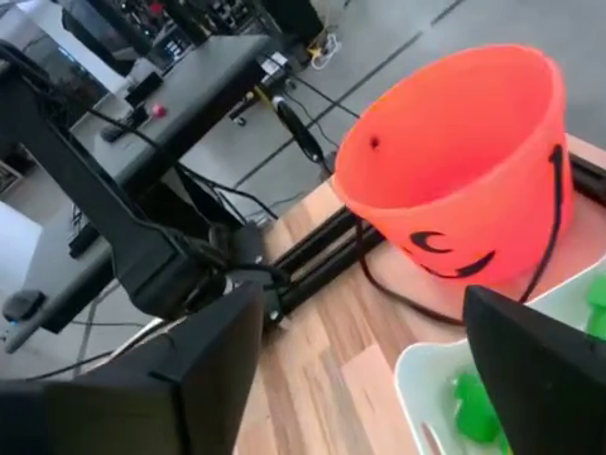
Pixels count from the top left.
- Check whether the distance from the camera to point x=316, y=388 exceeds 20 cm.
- Yes
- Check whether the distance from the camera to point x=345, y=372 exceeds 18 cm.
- Yes
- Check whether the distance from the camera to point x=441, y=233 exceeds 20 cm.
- Yes
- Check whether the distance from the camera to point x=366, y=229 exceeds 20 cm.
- Yes
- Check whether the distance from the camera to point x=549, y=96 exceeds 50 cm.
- No
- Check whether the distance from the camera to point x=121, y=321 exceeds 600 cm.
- No
